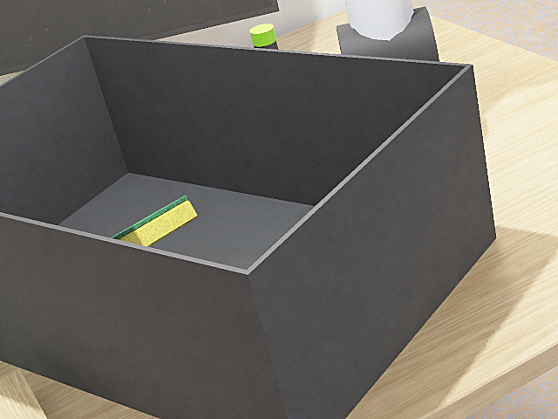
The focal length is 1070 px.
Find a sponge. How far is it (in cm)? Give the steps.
Position in the image: (159, 223)
Edge pixels: (148, 216), (161, 238)
Span in the image = sqrt((161 - 148)**2 + (238 - 216)**2) = 26 px
Actual span ~ 3.0 cm
Depth = focal length * actual span / span in the image = 1070 * 3.0 / 26 = 123.5 cm
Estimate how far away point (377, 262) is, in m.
1.037
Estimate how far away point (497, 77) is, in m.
1.602
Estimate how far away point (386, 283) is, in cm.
105.6
